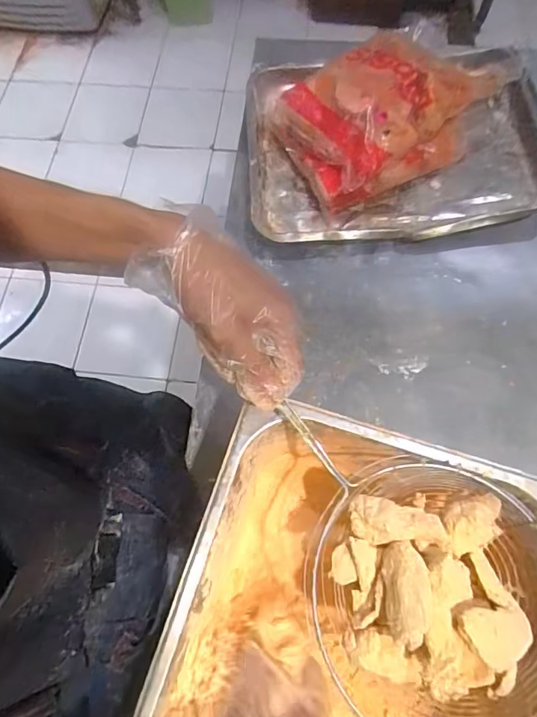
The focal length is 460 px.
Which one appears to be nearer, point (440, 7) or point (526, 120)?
point (526, 120)

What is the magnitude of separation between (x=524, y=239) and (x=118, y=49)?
1746mm

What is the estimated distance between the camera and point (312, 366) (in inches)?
21.19

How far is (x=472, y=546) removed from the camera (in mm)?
347

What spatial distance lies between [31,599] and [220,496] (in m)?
0.135

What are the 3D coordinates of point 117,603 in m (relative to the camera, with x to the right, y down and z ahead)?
(-0.115, 0.185, 0.366)

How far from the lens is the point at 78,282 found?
146.0cm

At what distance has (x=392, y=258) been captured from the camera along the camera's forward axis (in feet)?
1.876

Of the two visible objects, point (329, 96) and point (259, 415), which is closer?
point (259, 415)

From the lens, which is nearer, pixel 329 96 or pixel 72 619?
pixel 72 619

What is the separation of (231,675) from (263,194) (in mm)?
504

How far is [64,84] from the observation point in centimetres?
171.7

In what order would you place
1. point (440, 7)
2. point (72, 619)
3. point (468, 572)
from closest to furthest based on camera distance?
1. point (72, 619)
2. point (468, 572)
3. point (440, 7)

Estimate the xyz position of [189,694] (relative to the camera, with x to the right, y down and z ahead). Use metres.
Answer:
(-0.056, 0.238, 0.347)

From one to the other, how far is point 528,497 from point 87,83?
197.9 cm

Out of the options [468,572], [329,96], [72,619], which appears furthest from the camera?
[329,96]

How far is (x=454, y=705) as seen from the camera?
331 millimetres

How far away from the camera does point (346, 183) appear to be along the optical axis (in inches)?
20.94

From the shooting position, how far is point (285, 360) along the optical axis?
33.5 cm

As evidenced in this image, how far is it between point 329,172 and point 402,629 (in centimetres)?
46.5

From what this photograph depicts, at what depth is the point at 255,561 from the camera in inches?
17.67

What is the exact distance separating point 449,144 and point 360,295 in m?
0.228

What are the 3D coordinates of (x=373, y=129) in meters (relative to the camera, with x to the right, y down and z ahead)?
(0.119, -0.260, 0.511)
